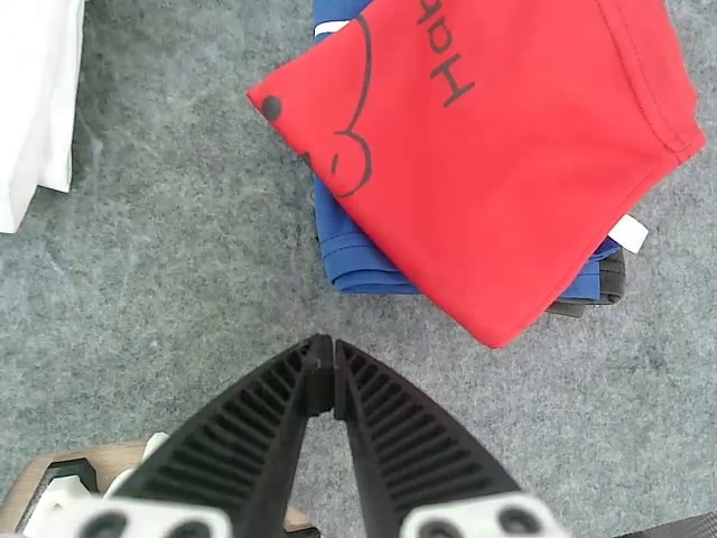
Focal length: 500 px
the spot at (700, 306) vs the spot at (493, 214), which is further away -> the spot at (700, 306)
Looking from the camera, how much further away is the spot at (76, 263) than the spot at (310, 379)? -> around 9.5 cm
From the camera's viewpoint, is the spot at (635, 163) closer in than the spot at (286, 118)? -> no
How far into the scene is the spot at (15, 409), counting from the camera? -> around 21.0 cm
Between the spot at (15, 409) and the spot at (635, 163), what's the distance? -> around 29.3 cm
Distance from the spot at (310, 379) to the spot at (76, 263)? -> around 14.8 cm
